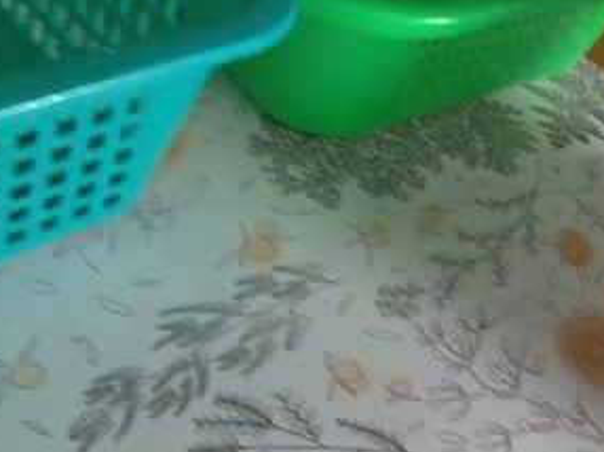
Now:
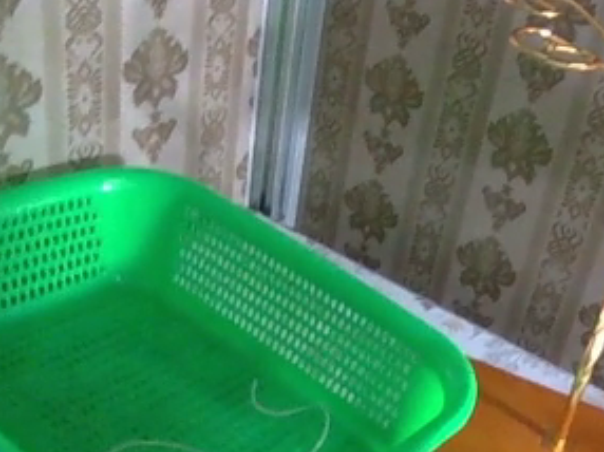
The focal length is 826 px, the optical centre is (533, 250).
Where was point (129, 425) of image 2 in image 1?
out of view
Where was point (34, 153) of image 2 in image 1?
out of view
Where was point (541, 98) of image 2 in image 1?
out of view
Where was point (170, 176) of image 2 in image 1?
out of view
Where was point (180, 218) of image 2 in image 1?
out of view
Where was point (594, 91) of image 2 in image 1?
out of view
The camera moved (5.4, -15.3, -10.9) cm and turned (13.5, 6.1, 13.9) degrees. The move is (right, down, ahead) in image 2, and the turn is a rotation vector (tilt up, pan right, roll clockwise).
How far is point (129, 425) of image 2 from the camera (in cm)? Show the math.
In image 1: out of view, so can't triangulate
Depth by eye ≈ 56.2 cm
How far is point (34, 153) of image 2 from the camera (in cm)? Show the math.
In image 1: out of view, so can't triangulate
Depth by eye ≈ 62.9 cm
